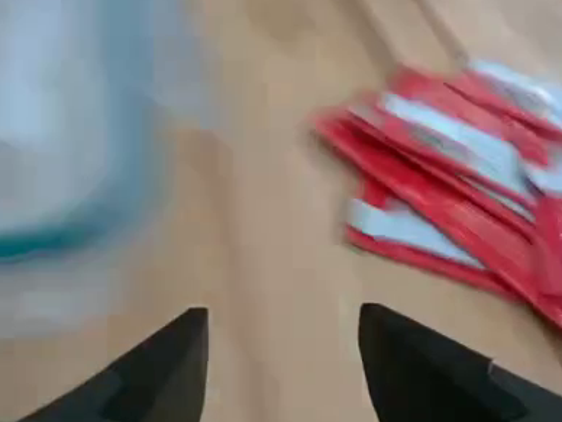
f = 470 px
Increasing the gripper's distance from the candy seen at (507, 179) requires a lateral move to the left.
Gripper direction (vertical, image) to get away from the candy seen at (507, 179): down.
